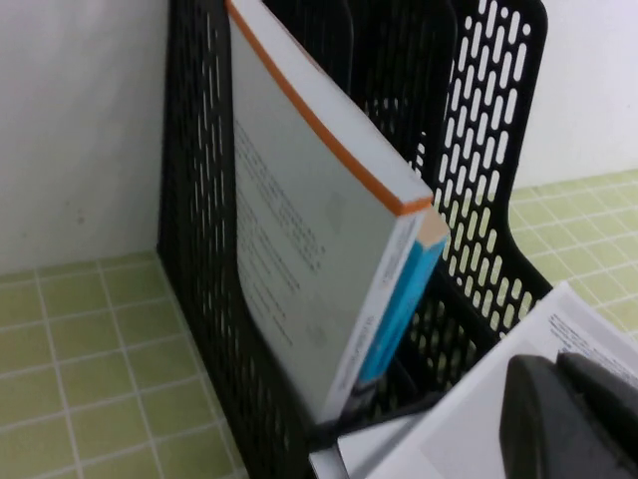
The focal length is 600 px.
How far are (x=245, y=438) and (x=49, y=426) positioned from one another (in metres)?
0.138

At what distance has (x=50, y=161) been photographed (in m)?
0.458

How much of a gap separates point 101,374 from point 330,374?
0.757 feet

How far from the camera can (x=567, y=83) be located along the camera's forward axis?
67.7 centimetres

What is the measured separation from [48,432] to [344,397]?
0.227 meters

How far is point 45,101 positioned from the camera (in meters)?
0.424

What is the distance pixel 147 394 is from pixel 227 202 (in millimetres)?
174

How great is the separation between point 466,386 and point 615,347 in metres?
0.124

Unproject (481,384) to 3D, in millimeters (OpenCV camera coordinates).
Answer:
(98, 85, 369)

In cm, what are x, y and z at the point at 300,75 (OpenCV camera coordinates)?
(-1.0, -8.5, 30.6)

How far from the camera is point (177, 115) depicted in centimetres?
45.8

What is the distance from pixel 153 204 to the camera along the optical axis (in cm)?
53.3

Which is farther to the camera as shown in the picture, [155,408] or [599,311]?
[599,311]

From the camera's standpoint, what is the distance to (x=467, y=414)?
0.350m

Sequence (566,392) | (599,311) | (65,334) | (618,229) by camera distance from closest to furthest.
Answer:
(566,392) → (65,334) → (599,311) → (618,229)

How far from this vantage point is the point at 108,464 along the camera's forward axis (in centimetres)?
42.1

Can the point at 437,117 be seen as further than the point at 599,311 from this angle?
No

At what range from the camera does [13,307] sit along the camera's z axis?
49.4 cm

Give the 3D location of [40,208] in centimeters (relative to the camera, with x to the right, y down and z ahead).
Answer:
(-22.1, -2.9, 48.3)

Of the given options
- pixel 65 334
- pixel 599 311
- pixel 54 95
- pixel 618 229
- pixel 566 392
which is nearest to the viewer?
pixel 566 392

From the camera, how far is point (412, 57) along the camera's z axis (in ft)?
1.627

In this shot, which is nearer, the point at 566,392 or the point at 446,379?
the point at 566,392

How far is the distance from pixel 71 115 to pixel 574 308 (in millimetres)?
387
